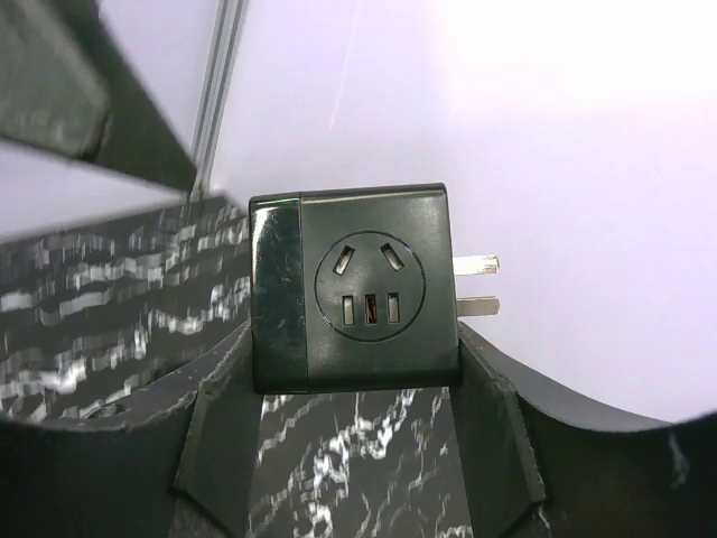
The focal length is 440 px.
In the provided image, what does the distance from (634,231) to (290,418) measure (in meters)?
0.454

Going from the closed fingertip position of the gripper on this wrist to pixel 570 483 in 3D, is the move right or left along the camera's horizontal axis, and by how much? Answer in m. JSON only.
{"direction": "right", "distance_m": 0.031}

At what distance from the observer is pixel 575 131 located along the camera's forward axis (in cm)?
49.2

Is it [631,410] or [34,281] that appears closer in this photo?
[34,281]

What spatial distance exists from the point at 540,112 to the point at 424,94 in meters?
0.150

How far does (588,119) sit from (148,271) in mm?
592

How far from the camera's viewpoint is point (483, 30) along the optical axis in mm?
509

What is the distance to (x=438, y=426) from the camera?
0.609 m

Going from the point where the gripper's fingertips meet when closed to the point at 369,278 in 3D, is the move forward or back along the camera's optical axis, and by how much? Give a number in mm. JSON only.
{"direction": "back", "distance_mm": 26}

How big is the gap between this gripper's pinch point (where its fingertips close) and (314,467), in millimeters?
397

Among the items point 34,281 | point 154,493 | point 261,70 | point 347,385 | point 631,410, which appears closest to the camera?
point 154,493

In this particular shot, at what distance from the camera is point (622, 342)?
54.2cm

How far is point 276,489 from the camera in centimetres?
45.5

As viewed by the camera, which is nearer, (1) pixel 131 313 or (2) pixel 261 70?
(1) pixel 131 313

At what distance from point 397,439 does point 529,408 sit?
52.3 cm

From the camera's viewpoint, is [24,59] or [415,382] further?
[415,382]

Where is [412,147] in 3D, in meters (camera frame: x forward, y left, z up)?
(0.605, -0.069, 0.174)

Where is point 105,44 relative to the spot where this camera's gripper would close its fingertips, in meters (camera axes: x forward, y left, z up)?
(0.013, 0.095, 0.105)

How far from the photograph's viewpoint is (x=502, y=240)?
582 millimetres

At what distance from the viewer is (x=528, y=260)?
57.2cm

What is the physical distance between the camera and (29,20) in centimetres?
7.8

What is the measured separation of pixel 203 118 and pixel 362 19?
34.0 cm

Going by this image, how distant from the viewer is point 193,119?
2.490 feet

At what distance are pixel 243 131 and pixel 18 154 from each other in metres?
0.327

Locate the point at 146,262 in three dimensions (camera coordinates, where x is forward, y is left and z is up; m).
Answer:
(0.626, 0.311, 0.016)

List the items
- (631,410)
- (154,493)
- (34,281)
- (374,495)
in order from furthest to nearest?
(631,410) > (34,281) > (374,495) > (154,493)

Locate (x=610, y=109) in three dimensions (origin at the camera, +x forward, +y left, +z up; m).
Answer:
(0.468, -0.266, 0.177)
